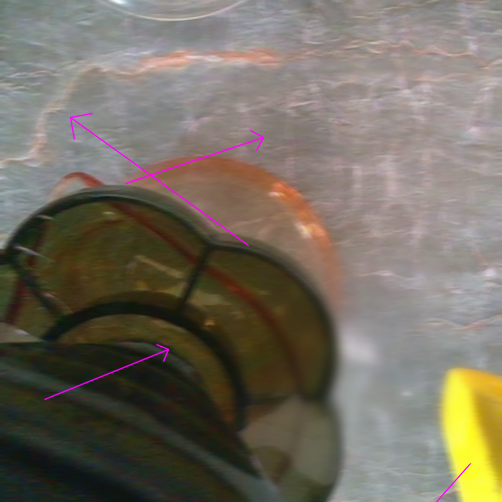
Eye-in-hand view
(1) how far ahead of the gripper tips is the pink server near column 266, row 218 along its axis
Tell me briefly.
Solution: Looks like 9.6 cm.
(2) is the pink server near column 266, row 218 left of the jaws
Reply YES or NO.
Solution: YES.
